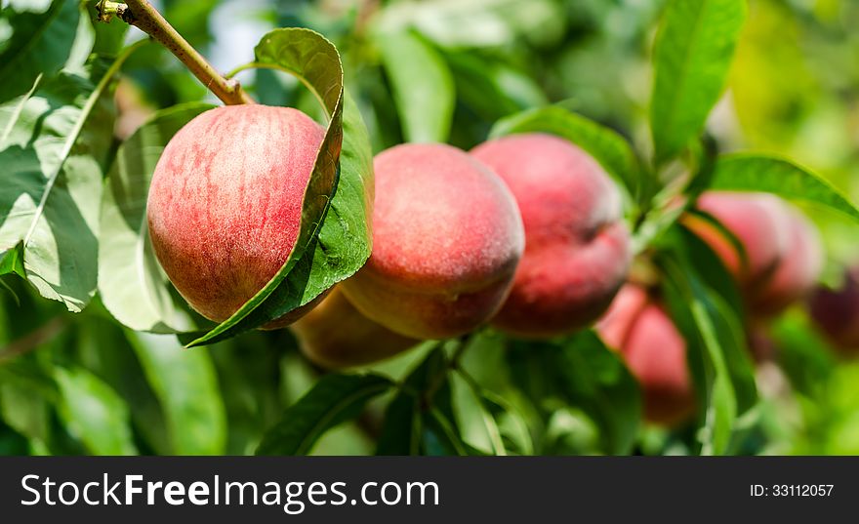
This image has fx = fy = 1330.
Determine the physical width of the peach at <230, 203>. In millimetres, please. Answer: 66 mm.
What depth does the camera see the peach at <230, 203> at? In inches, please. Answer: 16.0 in.
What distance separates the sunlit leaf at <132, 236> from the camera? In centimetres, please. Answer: 47.6 cm.
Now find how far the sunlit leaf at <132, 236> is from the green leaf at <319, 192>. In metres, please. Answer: 0.112 m.
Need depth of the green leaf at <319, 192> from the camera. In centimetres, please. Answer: 39.3 cm.
